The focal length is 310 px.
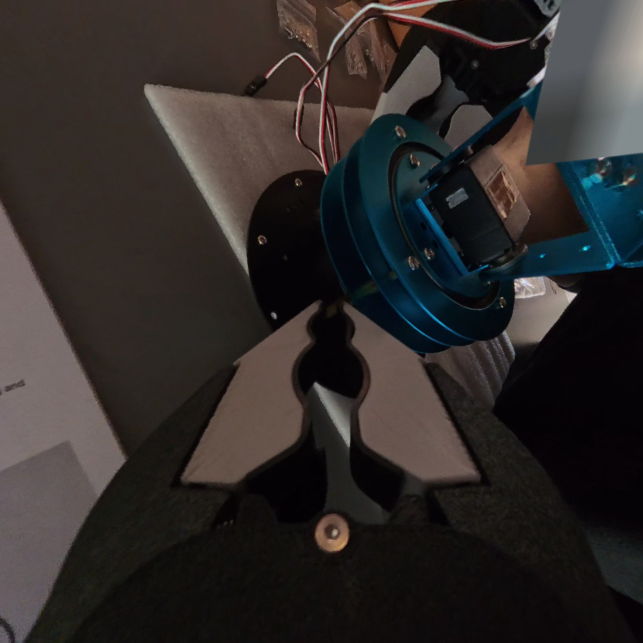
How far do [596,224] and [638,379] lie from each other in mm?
181

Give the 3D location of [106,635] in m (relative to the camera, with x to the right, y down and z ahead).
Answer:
(-0.028, 0.042, 0.041)

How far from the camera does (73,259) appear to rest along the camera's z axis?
0.126 metres

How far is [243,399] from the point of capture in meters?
0.083

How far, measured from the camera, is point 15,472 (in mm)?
99

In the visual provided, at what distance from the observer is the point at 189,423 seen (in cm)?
7.6

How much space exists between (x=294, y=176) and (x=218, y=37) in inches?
4.05

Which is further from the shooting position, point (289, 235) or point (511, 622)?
point (289, 235)

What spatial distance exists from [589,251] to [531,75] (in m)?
0.191

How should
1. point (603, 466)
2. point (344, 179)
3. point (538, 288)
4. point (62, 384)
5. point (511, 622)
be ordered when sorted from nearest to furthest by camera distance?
point (511, 622) → point (62, 384) → point (344, 179) → point (603, 466) → point (538, 288)

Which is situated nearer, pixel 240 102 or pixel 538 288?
pixel 240 102

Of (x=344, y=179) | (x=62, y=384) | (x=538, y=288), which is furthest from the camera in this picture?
(x=538, y=288)

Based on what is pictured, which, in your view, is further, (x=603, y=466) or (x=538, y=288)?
(x=538, y=288)

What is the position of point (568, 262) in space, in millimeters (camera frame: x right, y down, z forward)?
(87, -21, 105)

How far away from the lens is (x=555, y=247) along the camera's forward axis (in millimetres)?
117

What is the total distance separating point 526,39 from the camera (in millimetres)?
207

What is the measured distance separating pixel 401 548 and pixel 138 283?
5.46 inches

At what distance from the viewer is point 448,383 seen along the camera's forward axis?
86 mm

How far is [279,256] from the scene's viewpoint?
0.174 m

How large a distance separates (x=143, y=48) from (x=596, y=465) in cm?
35.2

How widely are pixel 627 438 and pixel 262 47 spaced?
0.357m

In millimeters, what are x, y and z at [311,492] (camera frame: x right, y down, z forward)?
(-5, 89, 156)

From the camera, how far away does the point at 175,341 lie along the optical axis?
14.0 cm
